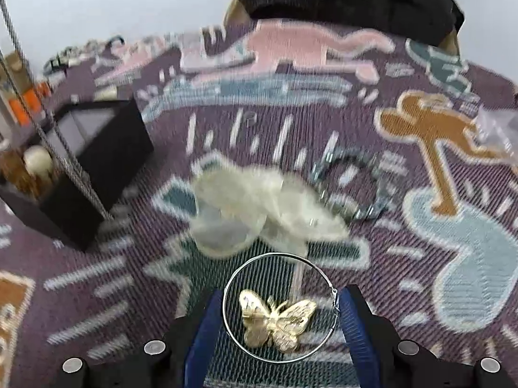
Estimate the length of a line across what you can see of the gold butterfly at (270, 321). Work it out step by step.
Real span ~ 3.5 cm
Endpoints: (242, 317), (306, 327)
Span in the image = sqrt((306 - 242)**2 + (327 - 317)**2) = 65 px
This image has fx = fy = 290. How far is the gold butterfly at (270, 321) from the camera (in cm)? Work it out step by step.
Depth = focal length * real span / span in the image = 290 * 3.5 / 65 = 15.6 cm
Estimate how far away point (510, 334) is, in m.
0.13
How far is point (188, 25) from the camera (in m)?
1.36
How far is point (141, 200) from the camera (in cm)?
21.0
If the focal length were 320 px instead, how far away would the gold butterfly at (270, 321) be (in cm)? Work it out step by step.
Depth = focal length * real span / span in the image = 320 * 3.5 / 65 = 17.2 cm
